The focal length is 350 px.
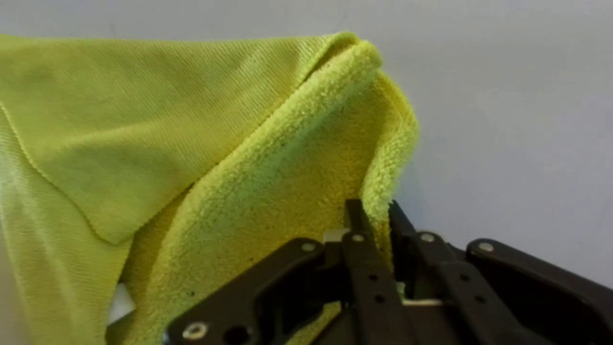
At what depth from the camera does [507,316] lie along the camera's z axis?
0.266 ft

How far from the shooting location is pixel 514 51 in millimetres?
168

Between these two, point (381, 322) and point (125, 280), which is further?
point (125, 280)

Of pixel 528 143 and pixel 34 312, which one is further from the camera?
pixel 34 312

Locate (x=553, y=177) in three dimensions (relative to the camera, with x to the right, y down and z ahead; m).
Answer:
(0.115, 0.001, 0.165)

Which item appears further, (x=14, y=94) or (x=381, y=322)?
(x=14, y=94)

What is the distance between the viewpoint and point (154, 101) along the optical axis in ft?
0.610

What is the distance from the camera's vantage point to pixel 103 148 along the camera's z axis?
184mm

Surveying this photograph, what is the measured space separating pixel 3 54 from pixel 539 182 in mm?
277

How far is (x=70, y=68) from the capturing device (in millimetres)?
187

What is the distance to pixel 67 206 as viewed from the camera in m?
0.186

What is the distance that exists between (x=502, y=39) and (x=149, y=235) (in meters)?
0.209

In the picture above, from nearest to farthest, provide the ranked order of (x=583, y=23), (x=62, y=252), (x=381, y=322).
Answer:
1. (x=381, y=322)
2. (x=583, y=23)
3. (x=62, y=252)

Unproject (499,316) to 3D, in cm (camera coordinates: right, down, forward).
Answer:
(4.4, 3.3, 8.1)

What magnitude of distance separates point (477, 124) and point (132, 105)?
176 millimetres

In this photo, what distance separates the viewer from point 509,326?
3.03 inches

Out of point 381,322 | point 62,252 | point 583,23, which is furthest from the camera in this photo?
point 62,252

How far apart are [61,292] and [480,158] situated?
0.741 ft

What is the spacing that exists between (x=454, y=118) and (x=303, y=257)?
0.356 feet

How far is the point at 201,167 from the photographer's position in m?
0.184

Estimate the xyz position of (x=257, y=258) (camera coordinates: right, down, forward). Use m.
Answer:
(-0.026, 0.043, 0.181)

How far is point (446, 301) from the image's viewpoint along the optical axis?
0.093m

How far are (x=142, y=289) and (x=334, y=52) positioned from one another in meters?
0.162
